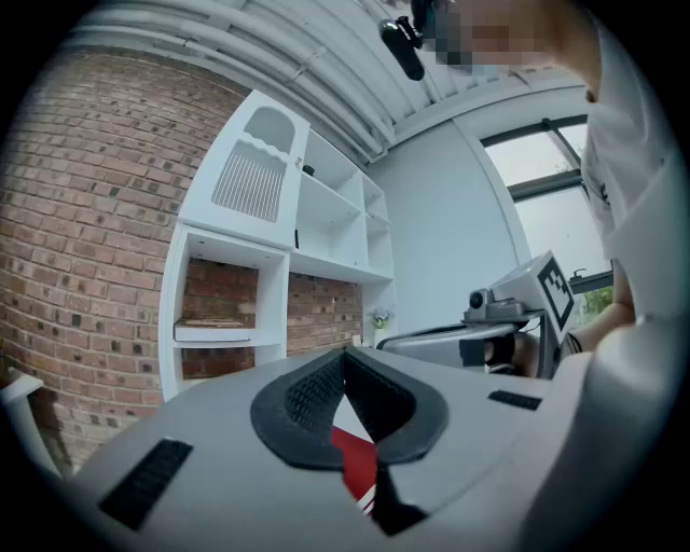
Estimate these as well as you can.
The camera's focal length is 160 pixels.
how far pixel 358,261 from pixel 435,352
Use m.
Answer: 0.694
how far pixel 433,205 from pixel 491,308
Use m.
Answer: 1.139
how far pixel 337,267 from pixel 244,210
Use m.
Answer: 0.408
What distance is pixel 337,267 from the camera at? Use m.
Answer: 0.672
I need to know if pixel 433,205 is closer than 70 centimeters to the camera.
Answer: nope
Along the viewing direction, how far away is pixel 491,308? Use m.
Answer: 0.119
